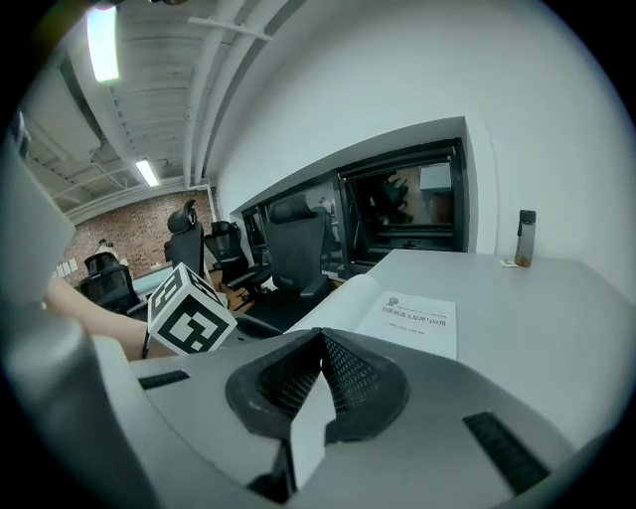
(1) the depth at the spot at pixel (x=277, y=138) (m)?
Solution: around 1.152 m
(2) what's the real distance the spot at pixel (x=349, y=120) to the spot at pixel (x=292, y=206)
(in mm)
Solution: around 659 mm
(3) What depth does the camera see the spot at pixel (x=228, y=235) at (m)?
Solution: around 1.769 m
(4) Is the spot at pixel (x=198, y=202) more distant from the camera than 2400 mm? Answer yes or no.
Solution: yes
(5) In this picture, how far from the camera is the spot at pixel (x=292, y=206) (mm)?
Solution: around 1021 mm
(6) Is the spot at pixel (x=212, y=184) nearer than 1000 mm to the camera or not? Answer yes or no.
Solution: no
